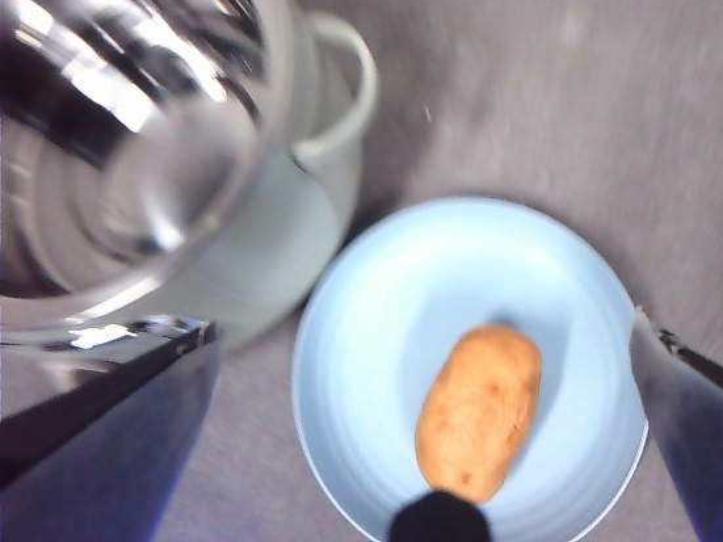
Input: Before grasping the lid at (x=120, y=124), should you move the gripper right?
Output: nope
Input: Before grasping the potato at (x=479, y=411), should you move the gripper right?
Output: yep
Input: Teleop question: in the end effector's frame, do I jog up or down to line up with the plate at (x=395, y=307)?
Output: down
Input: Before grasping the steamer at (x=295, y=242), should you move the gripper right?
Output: nope
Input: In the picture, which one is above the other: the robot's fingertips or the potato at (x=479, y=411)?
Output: the robot's fingertips
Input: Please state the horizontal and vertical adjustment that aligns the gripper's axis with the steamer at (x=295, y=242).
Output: left: 7.1 cm / down: 5.0 cm
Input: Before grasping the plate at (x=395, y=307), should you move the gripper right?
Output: nope
